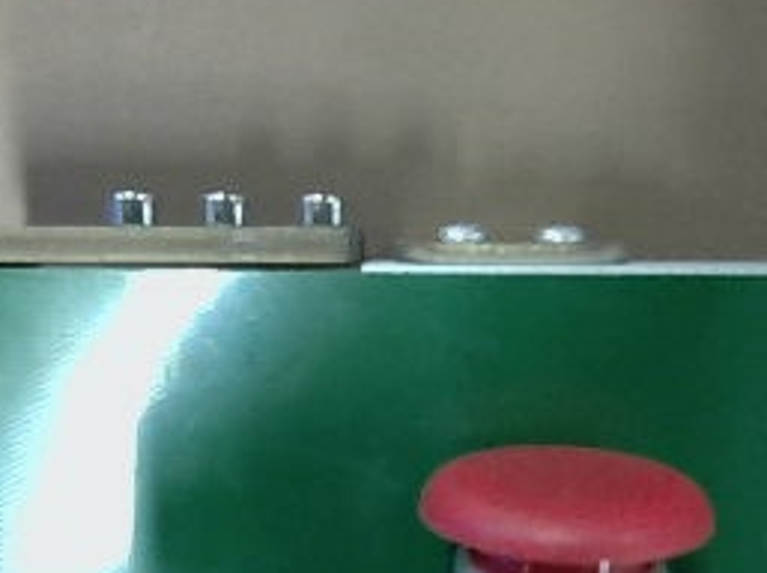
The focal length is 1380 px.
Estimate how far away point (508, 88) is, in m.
0.27
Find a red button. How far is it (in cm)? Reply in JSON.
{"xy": [523, 505], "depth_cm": 19.8}
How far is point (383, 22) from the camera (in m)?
0.27
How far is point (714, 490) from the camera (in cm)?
21.0
